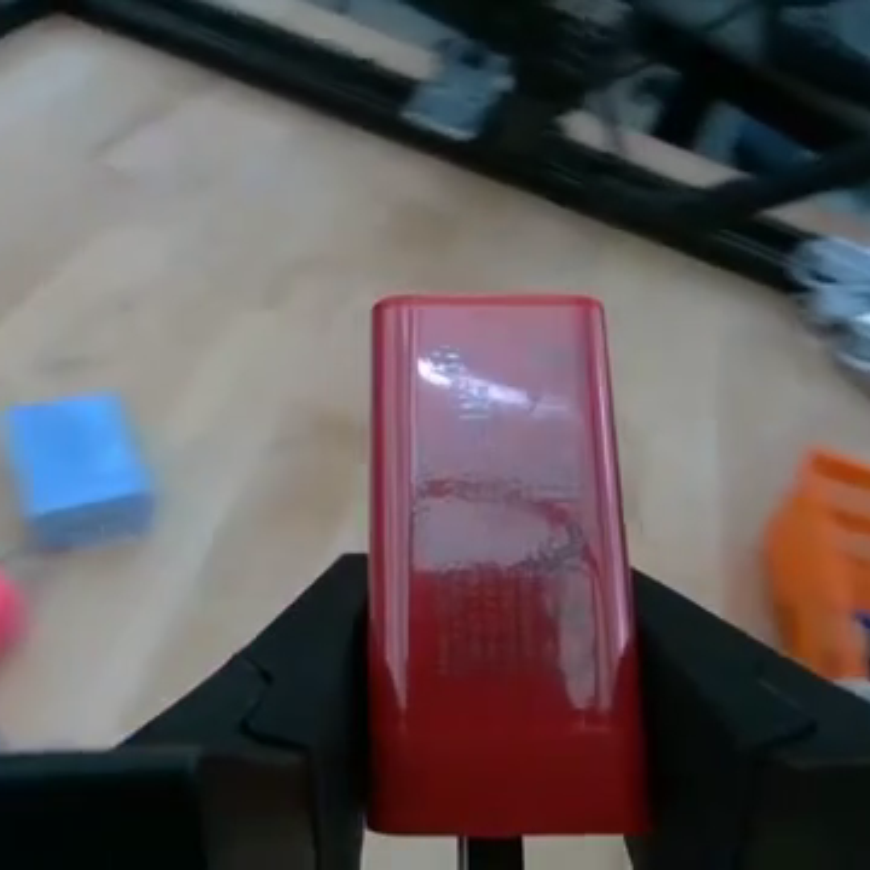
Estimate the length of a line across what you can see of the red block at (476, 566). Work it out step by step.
Real size: about 2.7 cm
Opposite edges: (368, 566), (627, 566)
Size in pixels = 627 - 368 = 259 px
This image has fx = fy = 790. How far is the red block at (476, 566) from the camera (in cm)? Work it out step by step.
Depth = focal length * real size / size in pixels = 790 * 2.7 / 259 = 8.2 cm
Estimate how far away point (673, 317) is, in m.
0.529
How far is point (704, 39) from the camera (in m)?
0.757
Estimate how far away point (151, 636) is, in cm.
29.6
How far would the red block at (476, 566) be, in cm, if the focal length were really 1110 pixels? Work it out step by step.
Depth = focal length * real size / size in pixels = 1110 * 2.7 / 259 = 11.6 cm
